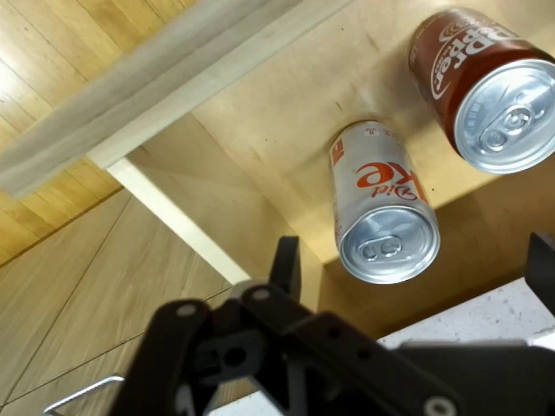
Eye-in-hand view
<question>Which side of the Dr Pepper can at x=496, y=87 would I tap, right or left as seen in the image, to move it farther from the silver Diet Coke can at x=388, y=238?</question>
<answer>left</answer>
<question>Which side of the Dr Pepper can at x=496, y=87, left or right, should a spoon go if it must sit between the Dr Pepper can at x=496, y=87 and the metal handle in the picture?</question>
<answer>left</answer>
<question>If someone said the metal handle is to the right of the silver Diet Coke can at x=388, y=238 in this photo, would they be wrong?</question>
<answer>yes</answer>
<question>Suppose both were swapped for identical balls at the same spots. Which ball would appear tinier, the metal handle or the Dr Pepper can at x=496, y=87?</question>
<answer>the metal handle</answer>
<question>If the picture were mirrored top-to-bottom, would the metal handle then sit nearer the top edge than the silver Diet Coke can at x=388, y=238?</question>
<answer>yes</answer>
